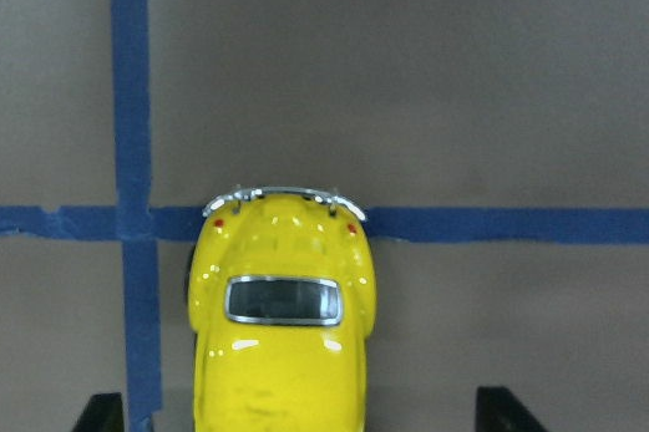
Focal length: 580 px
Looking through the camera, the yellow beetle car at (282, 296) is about 0.130 m away.
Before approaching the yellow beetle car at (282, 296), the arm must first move 0.005 m to the left and 0.039 m up.
